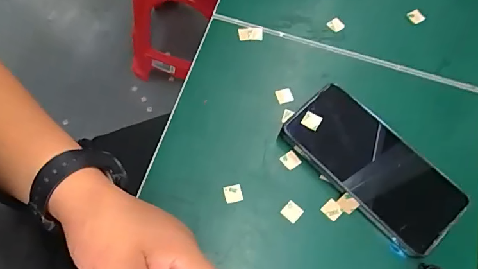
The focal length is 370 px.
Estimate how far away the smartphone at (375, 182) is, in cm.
34.1
